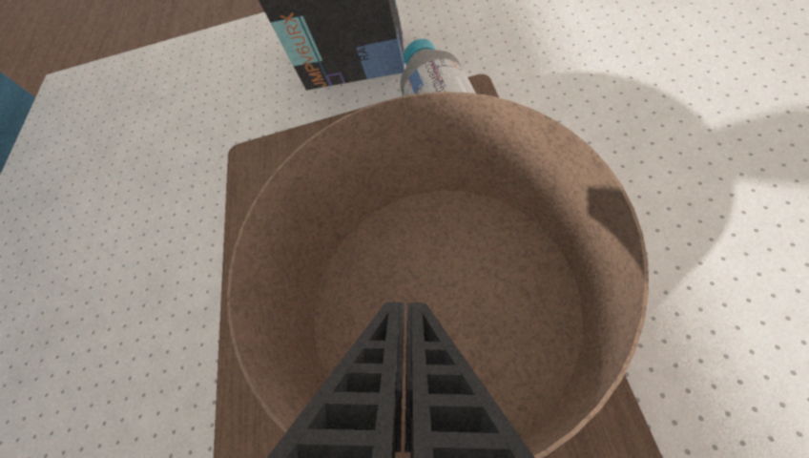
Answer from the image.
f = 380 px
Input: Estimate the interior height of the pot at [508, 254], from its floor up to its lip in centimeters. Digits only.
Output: 9.8
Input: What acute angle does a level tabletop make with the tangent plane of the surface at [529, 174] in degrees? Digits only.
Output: 89
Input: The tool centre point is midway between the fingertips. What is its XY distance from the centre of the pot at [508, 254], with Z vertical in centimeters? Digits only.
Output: 5.0
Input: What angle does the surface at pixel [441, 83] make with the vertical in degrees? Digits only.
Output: 89
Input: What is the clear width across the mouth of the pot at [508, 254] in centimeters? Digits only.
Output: 18.6
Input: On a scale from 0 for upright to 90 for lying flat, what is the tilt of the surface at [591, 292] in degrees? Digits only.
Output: 2
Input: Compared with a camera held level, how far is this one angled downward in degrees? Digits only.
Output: 61
